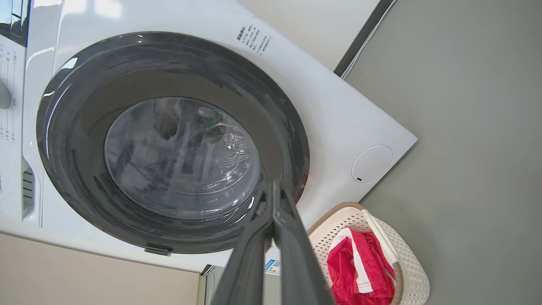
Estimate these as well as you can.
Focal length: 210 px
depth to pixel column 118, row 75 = 28.3cm
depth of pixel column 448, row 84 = 47.9cm
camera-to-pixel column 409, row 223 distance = 44.3cm
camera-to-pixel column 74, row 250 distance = 106.8cm
